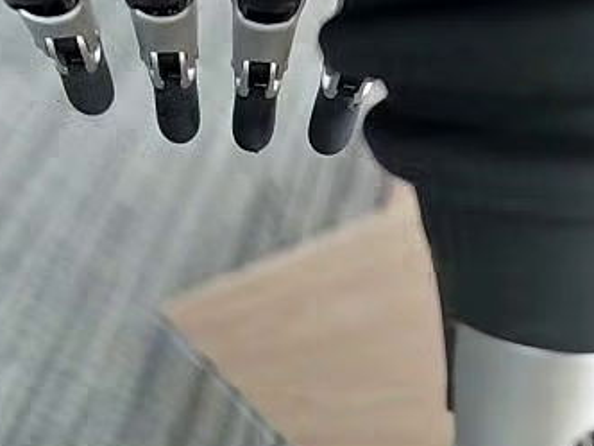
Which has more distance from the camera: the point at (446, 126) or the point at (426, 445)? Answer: The point at (426, 445) is farther.
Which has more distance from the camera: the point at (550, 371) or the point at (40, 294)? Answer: The point at (40, 294) is farther.
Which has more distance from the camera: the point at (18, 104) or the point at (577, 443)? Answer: The point at (18, 104) is farther.
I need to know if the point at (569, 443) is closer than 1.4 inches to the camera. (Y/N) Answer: N
